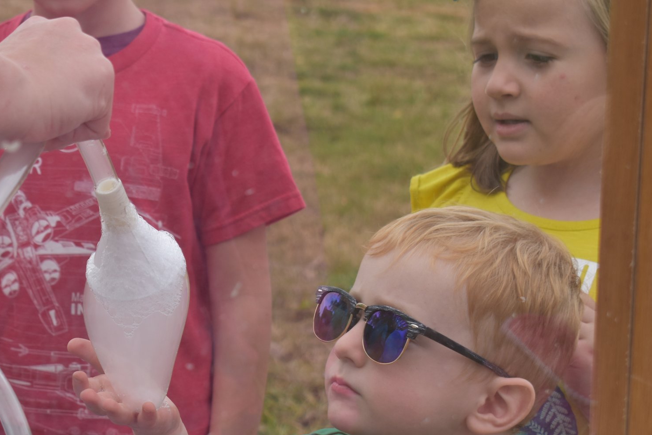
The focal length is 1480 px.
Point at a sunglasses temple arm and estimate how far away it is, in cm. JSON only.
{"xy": [463, 350], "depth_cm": 134.8}
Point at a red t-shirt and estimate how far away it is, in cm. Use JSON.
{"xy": [55, 230], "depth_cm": 137.4}
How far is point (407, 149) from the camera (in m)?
1.63
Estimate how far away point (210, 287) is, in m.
1.41
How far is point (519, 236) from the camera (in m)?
1.38
